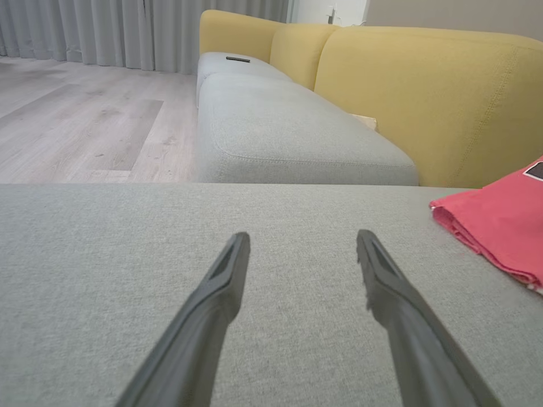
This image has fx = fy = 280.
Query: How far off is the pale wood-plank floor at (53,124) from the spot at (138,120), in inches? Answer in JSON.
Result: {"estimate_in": 16.0}
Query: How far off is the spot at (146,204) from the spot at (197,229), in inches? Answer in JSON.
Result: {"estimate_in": 3.2}
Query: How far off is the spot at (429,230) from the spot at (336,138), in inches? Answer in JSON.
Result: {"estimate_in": 17.0}
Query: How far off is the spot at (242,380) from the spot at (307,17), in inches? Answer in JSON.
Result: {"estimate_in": 119.6}
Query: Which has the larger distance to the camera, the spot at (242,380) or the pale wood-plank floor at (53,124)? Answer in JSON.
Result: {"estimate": "pale wood-plank floor at (53,124)"}
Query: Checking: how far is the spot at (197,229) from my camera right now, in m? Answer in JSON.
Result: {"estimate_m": 0.282}
